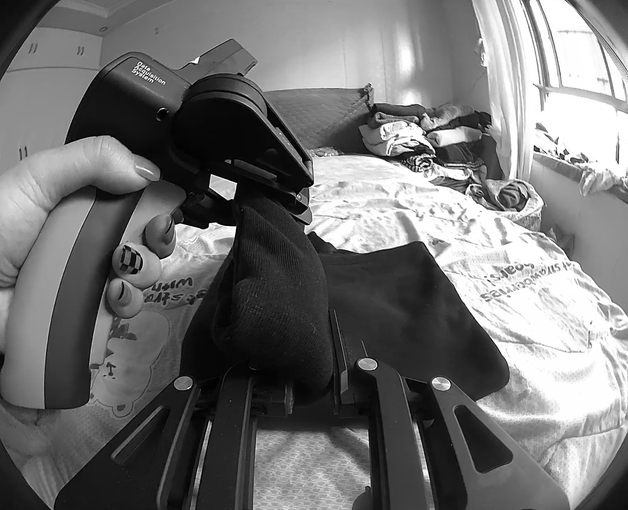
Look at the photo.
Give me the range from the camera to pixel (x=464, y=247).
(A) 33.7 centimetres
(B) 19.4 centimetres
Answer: (A) 33.7 centimetres
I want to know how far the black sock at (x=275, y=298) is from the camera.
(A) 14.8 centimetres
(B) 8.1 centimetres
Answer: (B) 8.1 centimetres
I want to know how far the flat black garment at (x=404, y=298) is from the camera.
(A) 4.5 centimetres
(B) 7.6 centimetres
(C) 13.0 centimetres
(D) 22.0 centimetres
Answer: (D) 22.0 centimetres
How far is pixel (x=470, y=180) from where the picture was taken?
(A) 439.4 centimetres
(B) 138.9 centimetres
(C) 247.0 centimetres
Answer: (B) 138.9 centimetres
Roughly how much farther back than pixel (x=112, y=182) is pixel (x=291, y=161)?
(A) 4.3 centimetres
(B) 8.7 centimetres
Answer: (A) 4.3 centimetres
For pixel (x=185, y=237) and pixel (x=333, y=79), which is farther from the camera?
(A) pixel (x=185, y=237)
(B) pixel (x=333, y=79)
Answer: (B) pixel (x=333, y=79)
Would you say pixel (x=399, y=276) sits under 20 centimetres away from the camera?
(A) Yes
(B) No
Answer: (B) No
